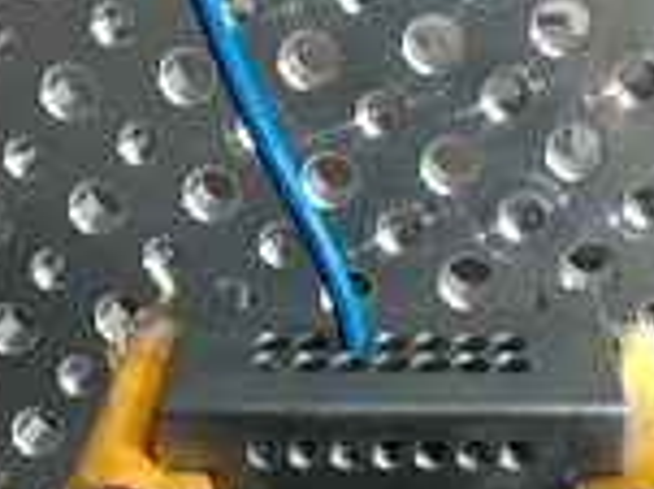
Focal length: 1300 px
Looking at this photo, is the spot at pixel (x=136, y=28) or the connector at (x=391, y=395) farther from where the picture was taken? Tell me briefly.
The spot at pixel (x=136, y=28), I'd say.
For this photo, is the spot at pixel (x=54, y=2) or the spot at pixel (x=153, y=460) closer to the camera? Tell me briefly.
the spot at pixel (x=153, y=460)
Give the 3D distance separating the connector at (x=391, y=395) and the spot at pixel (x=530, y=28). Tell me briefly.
It's about 0.099 meters.
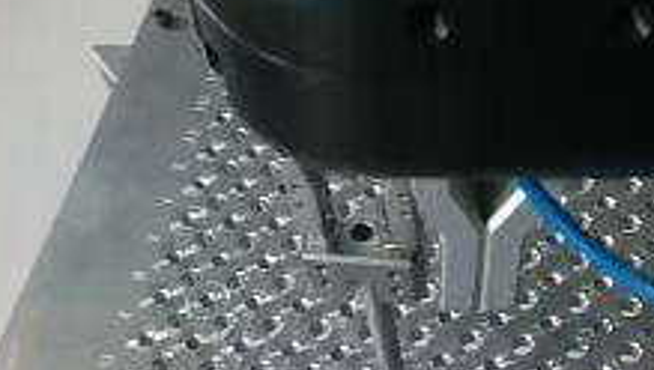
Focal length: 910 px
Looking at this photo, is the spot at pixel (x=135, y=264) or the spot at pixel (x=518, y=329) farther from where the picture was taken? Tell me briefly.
The spot at pixel (x=135, y=264), I'd say.
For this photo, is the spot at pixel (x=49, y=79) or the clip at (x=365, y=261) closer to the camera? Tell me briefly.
the clip at (x=365, y=261)
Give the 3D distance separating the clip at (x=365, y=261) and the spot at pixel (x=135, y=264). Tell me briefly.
It's about 0.193 meters.
